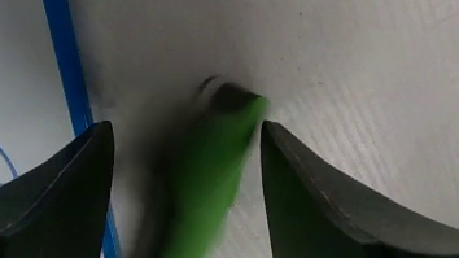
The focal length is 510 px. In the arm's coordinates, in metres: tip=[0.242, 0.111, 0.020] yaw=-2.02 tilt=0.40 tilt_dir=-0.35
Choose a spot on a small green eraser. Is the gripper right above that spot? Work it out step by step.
Small green eraser: at (201, 195)
Spot straight below the gripper: (183, 108)
Offset right in the picture ~ 0.007 m
Offset up in the picture ~ -0.032 m
Picture right, in the arm's axes = (cos(yaw), sin(yaw)) = (cos(-2.02), sin(-2.02)) = (-0.434, -0.901)
Picture up, in the arm's axes = (-sin(yaw), cos(yaw)) = (0.901, -0.434)
Move = offset right * picture right + offset up * picture up = 0.007 * (-0.434, -0.901) + (-0.032) * (0.901, -0.434) = (-0.032, 0.008) m
Target = tip + move = (0.242, 0.111) + (-0.032, 0.008) = (0.210, 0.119) m
Distance to move = sqrt((-0.032)**2 + 0.008**2) = 0.033 m
Lined up (within 0.02 m)? 0.033 >= 0.02, so no
